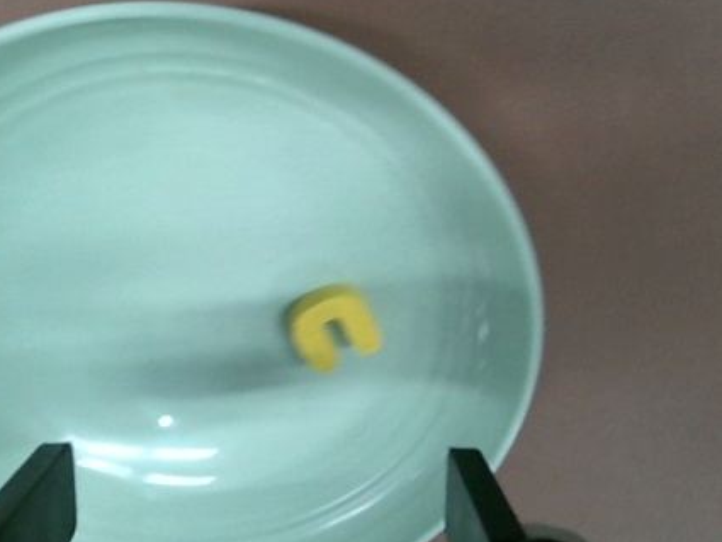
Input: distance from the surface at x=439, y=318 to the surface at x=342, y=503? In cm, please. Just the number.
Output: 7.7
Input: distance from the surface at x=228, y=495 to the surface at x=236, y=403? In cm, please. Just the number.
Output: 3.8
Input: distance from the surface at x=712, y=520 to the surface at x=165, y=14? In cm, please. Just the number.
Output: 27.3
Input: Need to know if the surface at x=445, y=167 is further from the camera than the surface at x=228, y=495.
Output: no
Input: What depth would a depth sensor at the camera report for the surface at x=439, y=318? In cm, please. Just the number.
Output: 20.1
